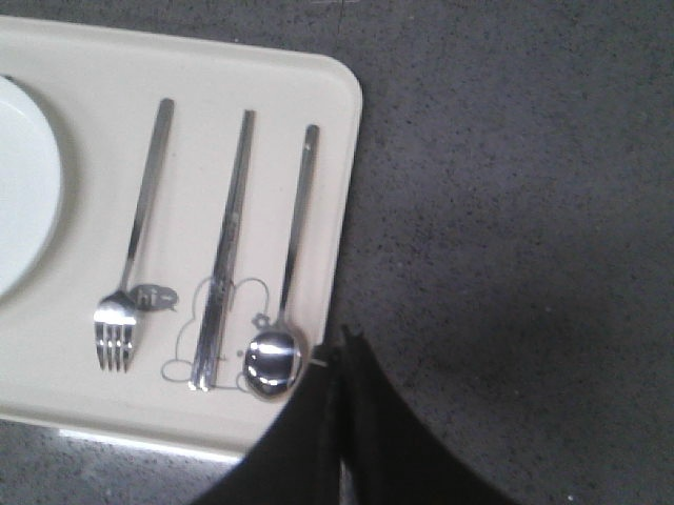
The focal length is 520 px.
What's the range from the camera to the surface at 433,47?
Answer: approximately 36.9 cm
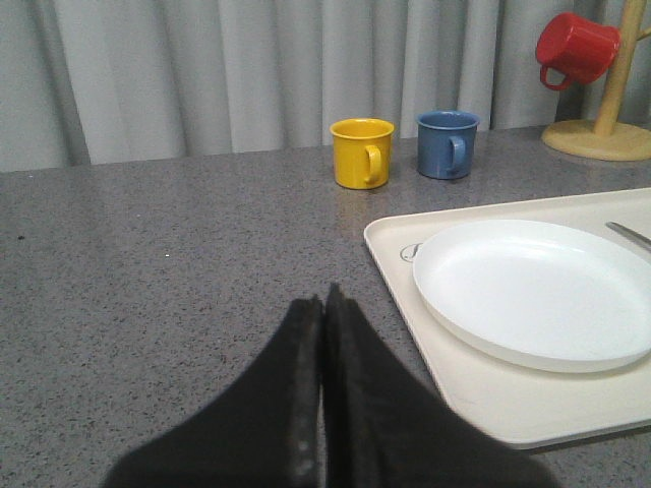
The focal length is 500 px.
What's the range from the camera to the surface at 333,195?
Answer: approximately 59.4 cm
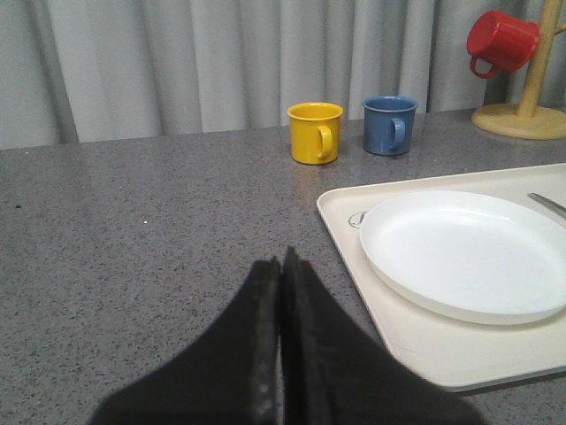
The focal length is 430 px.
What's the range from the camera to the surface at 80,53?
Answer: approximately 65.6 cm
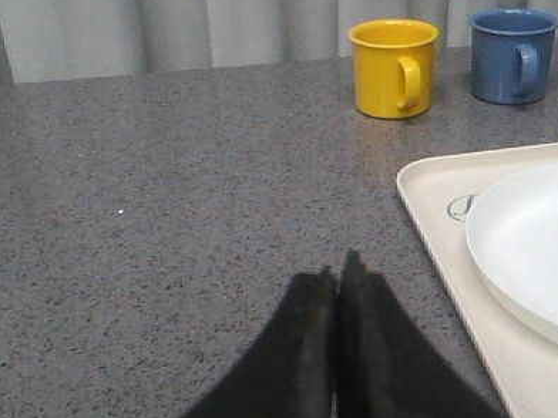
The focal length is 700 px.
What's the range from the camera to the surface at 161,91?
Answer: approximately 69.6 cm
